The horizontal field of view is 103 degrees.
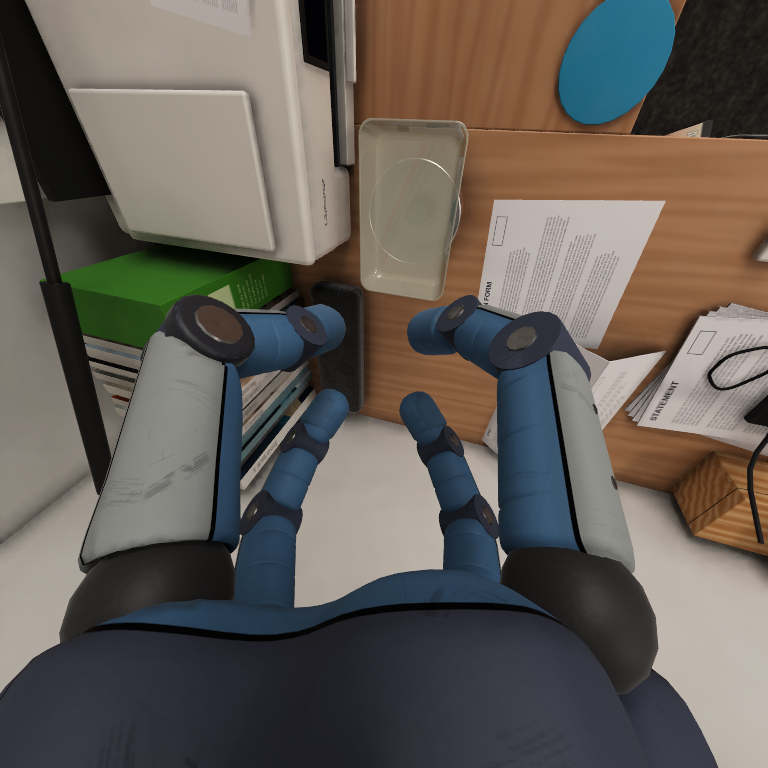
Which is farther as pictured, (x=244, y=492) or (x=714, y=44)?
(x=714, y=44)

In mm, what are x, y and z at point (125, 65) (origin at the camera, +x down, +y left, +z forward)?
(-337, 274, 323)

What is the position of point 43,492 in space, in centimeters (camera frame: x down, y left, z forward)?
(19.6, 61.4, 55.0)

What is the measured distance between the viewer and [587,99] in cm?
34.0

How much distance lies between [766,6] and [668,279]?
0.86 m

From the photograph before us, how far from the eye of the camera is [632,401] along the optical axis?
53.3 cm

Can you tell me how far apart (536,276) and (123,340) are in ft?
1.97

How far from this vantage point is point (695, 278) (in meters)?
0.41

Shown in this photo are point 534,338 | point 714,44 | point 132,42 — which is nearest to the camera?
point 534,338

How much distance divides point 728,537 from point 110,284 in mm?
1029

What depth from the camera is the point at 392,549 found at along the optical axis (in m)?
0.52

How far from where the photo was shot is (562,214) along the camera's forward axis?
410mm

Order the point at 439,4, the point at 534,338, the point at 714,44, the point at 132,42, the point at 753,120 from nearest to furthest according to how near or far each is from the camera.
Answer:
the point at 534,338, the point at 132,42, the point at 439,4, the point at 714,44, the point at 753,120

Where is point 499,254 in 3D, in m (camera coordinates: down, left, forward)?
(-0.196, -0.175, 0.461)

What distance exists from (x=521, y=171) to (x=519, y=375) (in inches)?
17.98

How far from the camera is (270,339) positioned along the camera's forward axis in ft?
0.27

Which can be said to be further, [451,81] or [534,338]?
[451,81]

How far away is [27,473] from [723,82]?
5.599 ft

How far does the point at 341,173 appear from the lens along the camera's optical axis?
43.2 centimetres

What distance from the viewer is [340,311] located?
21.68 inches

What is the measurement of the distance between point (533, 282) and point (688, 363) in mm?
261

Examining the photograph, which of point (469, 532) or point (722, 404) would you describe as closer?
point (469, 532)

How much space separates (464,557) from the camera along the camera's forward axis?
0.10m
